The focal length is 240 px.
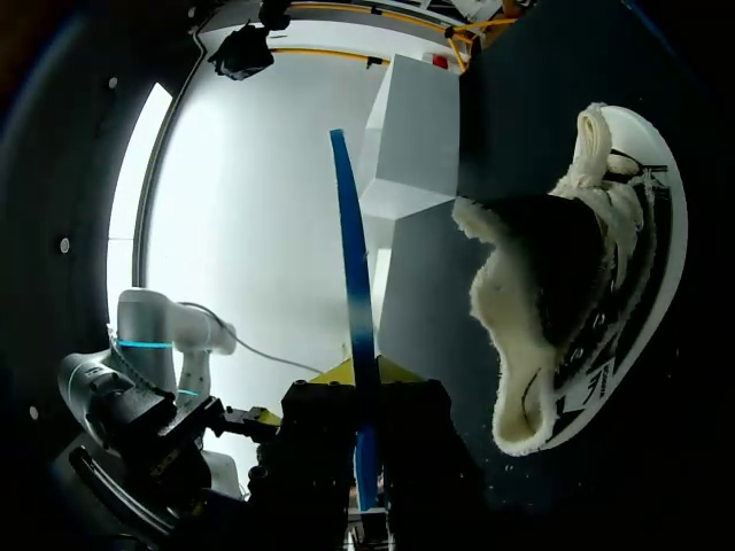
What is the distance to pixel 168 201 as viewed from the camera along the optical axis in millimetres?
1332

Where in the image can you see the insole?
[353,288]

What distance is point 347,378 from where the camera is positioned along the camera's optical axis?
93mm

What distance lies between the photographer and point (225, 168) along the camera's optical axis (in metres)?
1.372

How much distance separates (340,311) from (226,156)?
136.4cm

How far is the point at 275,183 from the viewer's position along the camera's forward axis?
1425 millimetres

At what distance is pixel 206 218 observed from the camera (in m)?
1.390

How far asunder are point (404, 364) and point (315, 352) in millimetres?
1165

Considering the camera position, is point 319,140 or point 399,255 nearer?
point 399,255

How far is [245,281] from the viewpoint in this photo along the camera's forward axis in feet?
4.796

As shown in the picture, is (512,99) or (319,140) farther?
(319,140)

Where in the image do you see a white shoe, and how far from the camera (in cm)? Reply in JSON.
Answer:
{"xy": [575, 299], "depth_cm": 6.7}

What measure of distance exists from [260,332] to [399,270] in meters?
1.242

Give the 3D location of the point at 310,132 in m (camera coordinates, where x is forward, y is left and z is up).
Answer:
(1.414, 0.392, 0.951)

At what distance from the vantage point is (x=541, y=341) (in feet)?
0.245

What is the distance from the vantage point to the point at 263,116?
1.362m

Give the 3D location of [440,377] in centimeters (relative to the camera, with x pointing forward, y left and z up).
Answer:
(34.7, -11.3, -16.4)

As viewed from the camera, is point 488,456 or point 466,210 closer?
point 466,210

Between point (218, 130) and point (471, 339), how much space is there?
1.999 m
